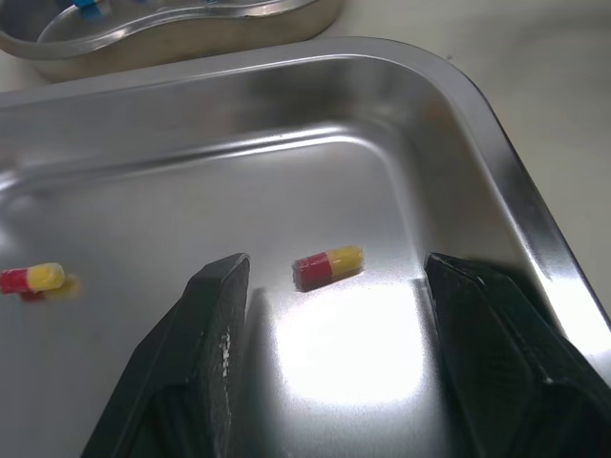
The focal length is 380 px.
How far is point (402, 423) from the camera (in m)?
0.095
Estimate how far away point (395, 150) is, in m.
0.135
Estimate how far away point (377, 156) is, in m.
0.140
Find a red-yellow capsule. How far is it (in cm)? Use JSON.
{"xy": [328, 266], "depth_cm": 11.4}
